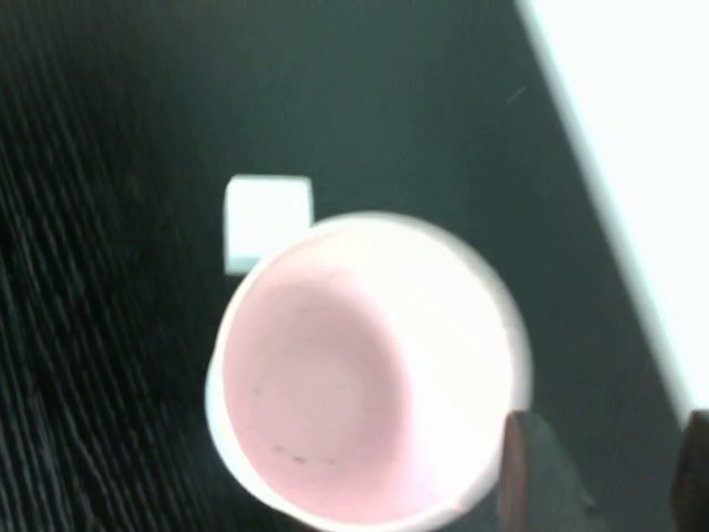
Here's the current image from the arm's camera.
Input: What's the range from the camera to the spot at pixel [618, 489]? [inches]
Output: 14.9 in
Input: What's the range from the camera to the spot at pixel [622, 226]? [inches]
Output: 16.9 in
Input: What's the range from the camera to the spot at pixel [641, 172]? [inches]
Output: 17.1 in
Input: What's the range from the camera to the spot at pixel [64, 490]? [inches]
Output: 12.0 in
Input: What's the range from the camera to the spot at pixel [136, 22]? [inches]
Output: 14.4 in
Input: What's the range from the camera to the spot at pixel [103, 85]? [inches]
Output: 14.1 in
